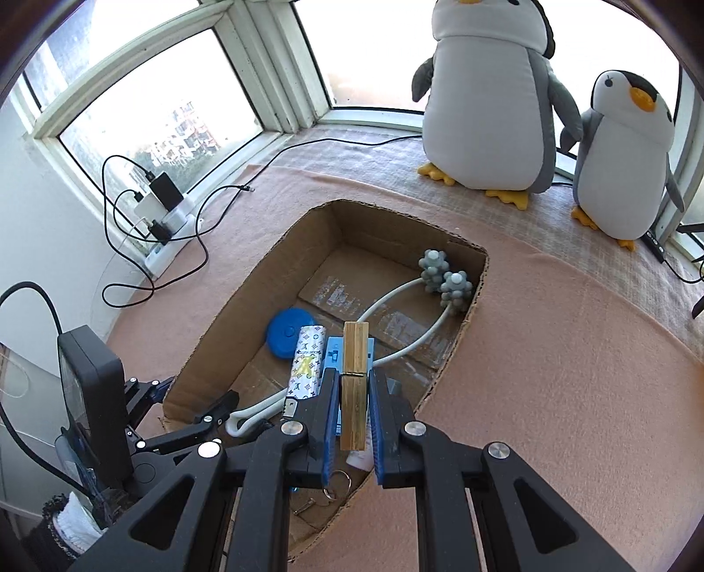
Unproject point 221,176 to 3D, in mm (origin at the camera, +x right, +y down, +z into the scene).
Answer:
(-266, -262, 458)

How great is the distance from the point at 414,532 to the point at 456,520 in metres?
0.166

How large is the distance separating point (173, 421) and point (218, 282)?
0.196 m

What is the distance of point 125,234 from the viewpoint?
12.96 inches

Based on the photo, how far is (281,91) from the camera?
1.387 ft

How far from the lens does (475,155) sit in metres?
0.254

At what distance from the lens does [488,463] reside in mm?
61

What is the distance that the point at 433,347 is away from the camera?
0.700 ft

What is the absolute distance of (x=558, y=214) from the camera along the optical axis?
0.253 metres

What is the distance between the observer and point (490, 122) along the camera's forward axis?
21.3 cm

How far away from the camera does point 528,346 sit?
19.8 centimetres

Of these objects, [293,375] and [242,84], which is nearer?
[293,375]

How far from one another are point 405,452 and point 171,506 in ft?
0.233

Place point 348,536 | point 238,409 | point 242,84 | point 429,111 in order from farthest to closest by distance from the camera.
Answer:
point 242,84
point 429,111
point 238,409
point 348,536

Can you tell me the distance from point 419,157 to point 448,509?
0.423 meters

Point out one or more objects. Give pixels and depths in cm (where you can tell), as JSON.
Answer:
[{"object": "checked cloth", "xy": [374, 154], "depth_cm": 38.8}, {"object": "open cardboard box", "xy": [471, 304]}, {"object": "wooden clothespin", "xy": [354, 381], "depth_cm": 11.8}]

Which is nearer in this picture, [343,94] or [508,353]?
[508,353]

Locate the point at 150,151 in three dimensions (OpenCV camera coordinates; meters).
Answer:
(-0.379, -0.290, 0.338)
